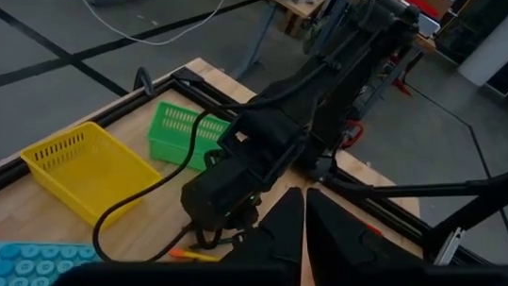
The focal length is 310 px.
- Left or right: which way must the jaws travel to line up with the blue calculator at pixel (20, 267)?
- The blue calculator at pixel (20, 267)? left.
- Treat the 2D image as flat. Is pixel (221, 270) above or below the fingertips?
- In the 2D image, pixel (221, 270) is below the fingertips.
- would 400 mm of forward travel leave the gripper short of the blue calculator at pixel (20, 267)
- nope
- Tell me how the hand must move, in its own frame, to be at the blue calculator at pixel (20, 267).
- It's 305 mm to the left, 185 mm down and 180 mm forward in the gripper's frame.
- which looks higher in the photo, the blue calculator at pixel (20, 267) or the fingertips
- In the photo, the fingertips appear higher than the blue calculator at pixel (20, 267).
